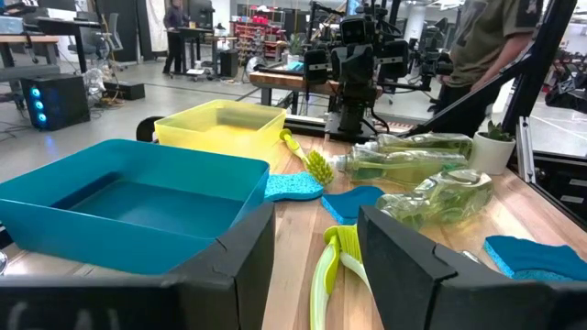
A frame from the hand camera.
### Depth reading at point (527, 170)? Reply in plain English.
Close to 61.5 cm.

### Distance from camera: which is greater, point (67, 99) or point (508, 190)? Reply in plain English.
point (67, 99)

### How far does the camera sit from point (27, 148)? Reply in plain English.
Somewhere near 229.0 cm.

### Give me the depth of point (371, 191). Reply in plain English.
Around 47.3 cm.

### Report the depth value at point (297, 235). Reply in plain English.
Roughly 38.1 cm from the viewpoint.

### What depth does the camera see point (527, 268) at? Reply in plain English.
The camera is 33.6 cm from point (527, 268).

